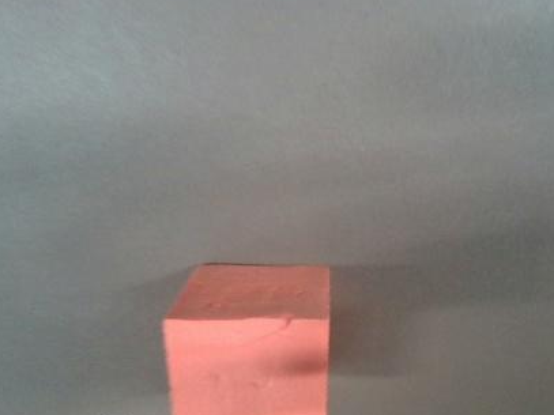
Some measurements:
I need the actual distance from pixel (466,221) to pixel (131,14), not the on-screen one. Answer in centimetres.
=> 16.5 centimeters.
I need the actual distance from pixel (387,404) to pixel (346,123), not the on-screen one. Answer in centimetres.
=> 14.3 centimeters.
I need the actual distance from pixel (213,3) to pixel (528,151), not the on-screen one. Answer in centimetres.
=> 14.4 centimeters.
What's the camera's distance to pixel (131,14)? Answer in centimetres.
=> 22.5 centimeters.
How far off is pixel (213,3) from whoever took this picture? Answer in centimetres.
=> 22.0 centimeters.
